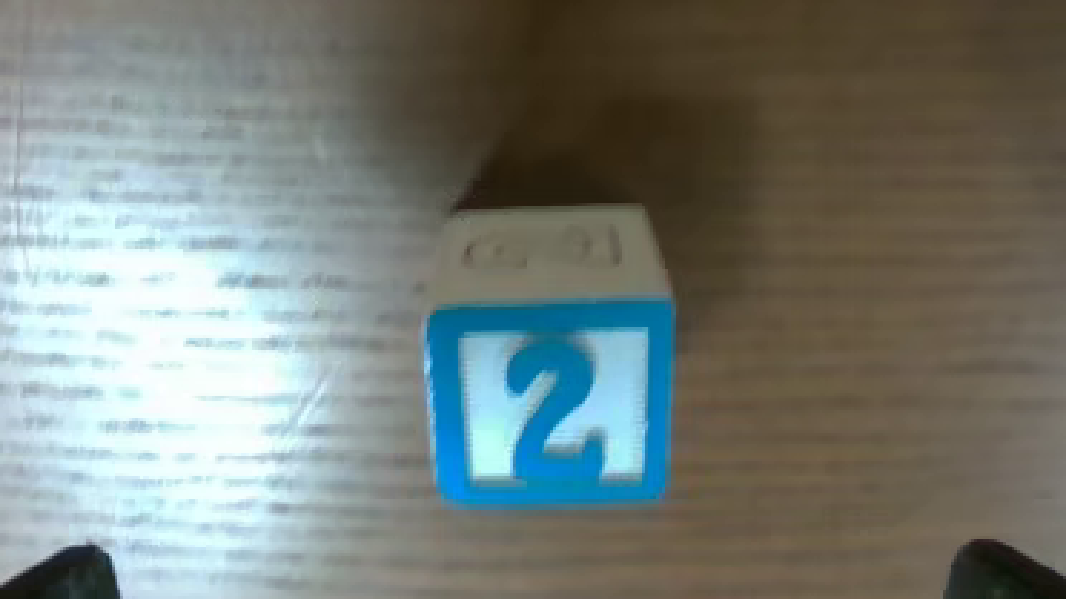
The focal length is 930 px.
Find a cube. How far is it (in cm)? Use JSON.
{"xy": [548, 325], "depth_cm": 11.0}
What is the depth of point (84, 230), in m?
0.138
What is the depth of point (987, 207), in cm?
13.5
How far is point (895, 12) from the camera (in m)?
0.124
